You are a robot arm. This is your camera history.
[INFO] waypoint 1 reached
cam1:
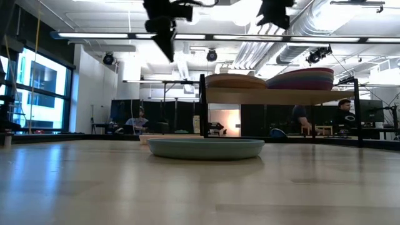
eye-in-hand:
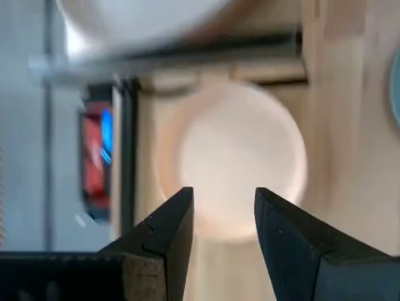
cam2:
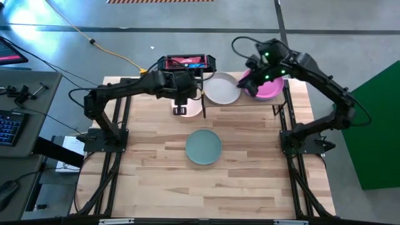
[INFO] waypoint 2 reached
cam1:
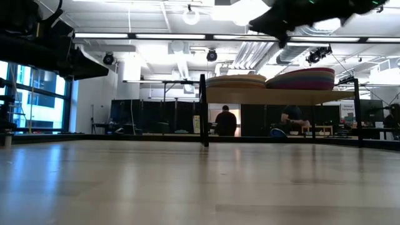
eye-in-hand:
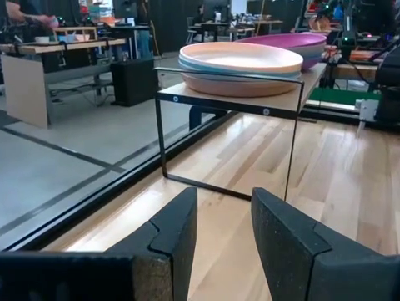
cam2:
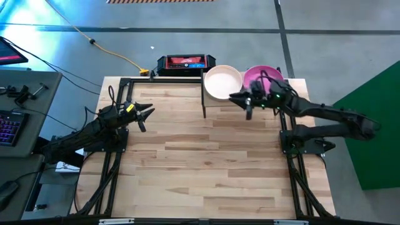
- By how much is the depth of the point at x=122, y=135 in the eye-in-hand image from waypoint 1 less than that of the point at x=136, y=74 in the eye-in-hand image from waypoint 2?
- 326.7 centimetres
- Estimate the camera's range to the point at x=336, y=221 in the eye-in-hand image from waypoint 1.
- 28.8 centimetres
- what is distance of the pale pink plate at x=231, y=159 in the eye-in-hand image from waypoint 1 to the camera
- 33.3 centimetres
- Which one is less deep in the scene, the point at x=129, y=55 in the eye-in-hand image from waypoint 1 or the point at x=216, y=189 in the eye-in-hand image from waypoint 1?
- The point at x=129, y=55 in the eye-in-hand image from waypoint 1
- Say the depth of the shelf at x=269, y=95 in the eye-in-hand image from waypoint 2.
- 35.5 centimetres
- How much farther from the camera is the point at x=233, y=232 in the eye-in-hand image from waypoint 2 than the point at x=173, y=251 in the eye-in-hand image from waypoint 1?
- 27.5 centimetres
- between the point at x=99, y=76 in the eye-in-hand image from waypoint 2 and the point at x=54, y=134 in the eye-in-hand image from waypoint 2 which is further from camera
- The point at x=99, y=76 in the eye-in-hand image from waypoint 2
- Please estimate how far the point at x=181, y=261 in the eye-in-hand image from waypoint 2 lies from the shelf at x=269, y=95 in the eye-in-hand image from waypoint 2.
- 32.0 centimetres
